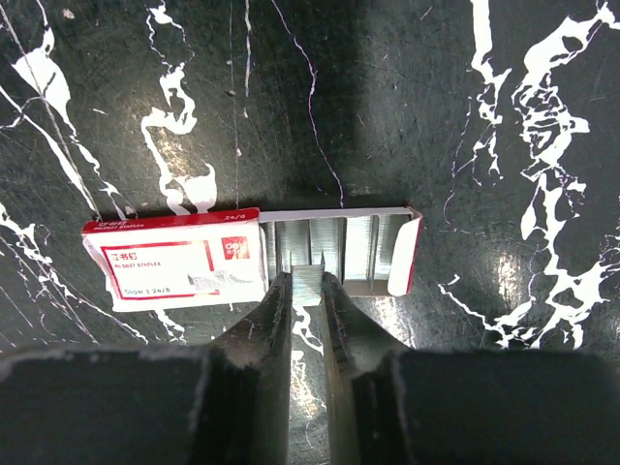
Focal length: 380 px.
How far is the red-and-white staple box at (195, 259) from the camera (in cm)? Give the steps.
Actual span ≈ 6.5 cm
Endpoints: (100, 267), (263, 254)
Span in the image = sqrt((263 - 100)^2 + (267 - 254)^2) = 164 px
Distance from the camera = focal length * actual span / span in the image = 380 * 6.5 / 164 = 15.1 cm
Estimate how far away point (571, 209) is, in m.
0.162
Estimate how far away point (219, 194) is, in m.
0.149
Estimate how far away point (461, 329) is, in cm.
19.3
